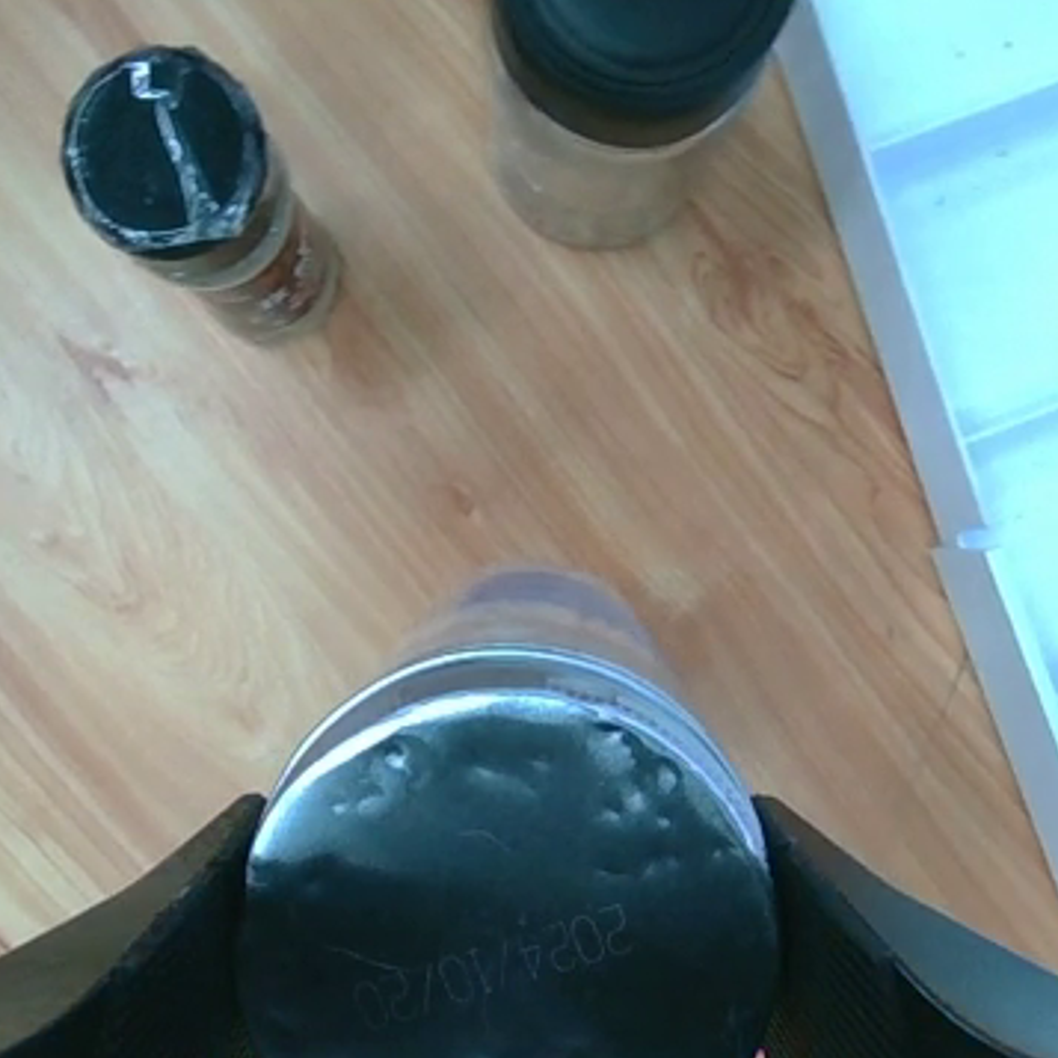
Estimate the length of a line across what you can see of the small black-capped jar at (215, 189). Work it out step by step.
Actual size ~ 3.8 cm
Edge pixels: (114, 246), (280, 154)
Size in the image = sqrt((280 - 114)**2 + (246 - 154)**2) = 190 px
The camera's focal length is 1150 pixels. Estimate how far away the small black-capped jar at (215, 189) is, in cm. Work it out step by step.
Distance = focal length * actual size / size in the image = 1150 * 3.8 / 190 = 23.0 cm
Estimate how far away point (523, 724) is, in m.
0.108
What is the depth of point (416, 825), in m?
0.110
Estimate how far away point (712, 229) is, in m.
0.332
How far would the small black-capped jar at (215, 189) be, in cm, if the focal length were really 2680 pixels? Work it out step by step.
Distance = focal length * actual size / size in the image = 2680 * 3.8 / 190 = 53.6 cm
